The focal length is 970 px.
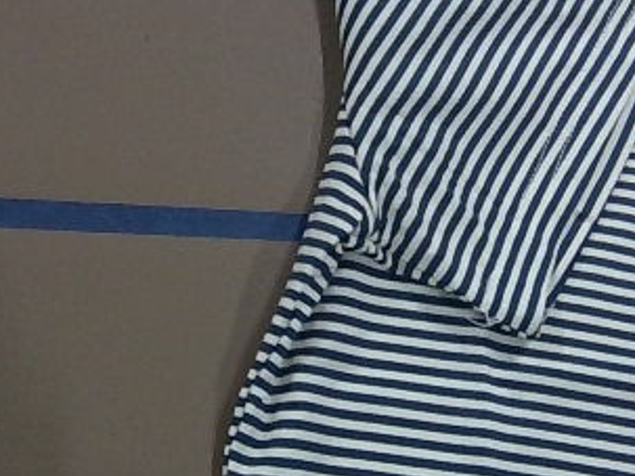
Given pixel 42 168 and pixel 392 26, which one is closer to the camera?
pixel 42 168

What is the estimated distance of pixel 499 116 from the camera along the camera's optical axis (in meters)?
0.356

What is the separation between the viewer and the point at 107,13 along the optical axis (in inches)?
13.32

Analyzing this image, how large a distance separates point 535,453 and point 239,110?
15.3 cm

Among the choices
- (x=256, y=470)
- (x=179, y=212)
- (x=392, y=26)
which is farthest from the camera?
(x=392, y=26)

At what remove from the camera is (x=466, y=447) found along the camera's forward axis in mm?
317

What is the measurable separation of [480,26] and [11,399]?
21.2 centimetres

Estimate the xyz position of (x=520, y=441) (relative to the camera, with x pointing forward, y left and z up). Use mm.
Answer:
(321, -68, -68)

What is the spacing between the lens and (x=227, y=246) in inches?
12.70

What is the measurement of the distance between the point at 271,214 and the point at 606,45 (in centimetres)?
14.6

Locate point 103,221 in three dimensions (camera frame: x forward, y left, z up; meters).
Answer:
(0.315, 0.069, 0.005)

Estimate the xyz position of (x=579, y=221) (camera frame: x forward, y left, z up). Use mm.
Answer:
(350, -93, 6)

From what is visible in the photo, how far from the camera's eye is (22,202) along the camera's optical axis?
311 millimetres

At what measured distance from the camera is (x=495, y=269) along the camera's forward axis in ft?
1.098

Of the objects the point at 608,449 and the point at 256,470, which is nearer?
the point at 256,470

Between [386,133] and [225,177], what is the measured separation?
0.191ft

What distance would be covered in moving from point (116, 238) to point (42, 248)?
0.023 meters

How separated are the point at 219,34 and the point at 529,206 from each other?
12.4 cm

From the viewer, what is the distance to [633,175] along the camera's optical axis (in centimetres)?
36.0

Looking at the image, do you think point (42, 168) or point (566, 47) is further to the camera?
point (566, 47)

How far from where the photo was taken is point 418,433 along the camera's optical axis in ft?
1.036

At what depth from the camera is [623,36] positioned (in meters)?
0.377

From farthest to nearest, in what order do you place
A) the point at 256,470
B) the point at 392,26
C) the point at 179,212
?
the point at 392,26 > the point at 179,212 > the point at 256,470
